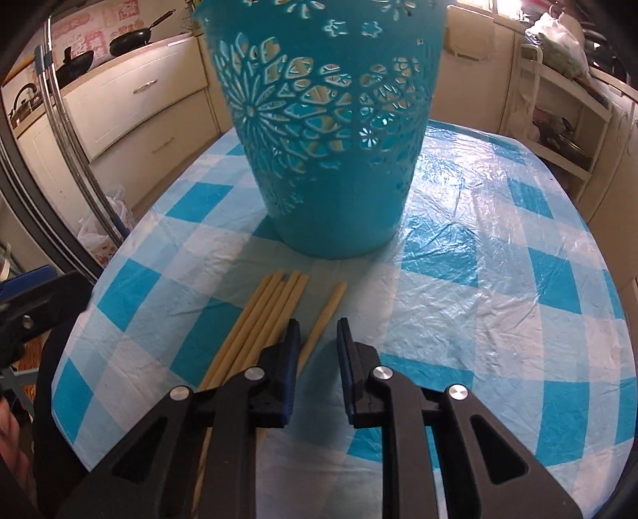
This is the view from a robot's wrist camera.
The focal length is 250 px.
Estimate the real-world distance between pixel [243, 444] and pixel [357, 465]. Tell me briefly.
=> Straight line: 0.069 metres.
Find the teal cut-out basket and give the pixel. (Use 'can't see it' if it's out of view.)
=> [331, 132]
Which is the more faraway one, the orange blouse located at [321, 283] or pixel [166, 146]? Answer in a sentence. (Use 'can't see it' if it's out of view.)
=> can't see it
